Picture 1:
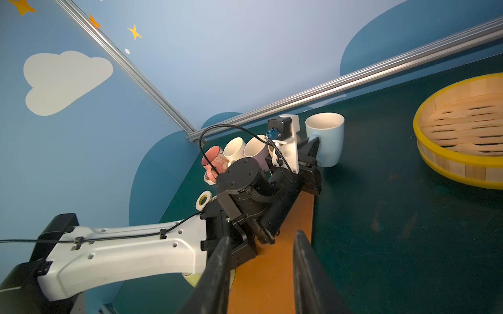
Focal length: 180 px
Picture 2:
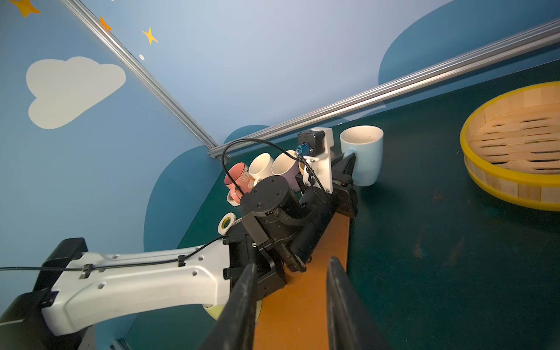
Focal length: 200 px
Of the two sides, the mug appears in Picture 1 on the right.
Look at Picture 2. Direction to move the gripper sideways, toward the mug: right.
